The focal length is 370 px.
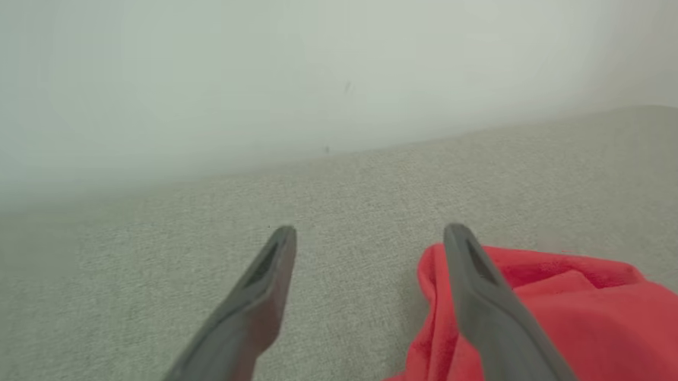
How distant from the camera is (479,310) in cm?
7.7

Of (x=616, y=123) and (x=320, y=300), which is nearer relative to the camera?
(x=320, y=300)

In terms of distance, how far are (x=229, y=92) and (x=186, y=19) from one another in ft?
0.273

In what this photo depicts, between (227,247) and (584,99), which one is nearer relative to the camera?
(227,247)

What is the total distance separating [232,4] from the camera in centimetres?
38.6

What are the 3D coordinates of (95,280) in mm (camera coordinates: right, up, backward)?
(-156, -58, -240)

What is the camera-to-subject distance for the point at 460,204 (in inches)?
11.50

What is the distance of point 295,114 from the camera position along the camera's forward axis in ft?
1.565

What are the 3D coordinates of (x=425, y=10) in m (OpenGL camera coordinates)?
(0.102, 0.212, -0.442)

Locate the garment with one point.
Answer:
(603, 361)

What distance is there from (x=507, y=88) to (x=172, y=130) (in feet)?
1.514

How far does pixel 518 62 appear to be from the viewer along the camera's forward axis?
0.522 metres

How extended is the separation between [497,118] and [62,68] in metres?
0.554

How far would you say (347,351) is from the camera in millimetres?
198

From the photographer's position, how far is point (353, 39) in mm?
441

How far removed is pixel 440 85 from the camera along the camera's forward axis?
510mm

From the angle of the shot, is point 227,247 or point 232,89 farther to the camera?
point 232,89

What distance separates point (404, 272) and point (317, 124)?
0.299 m
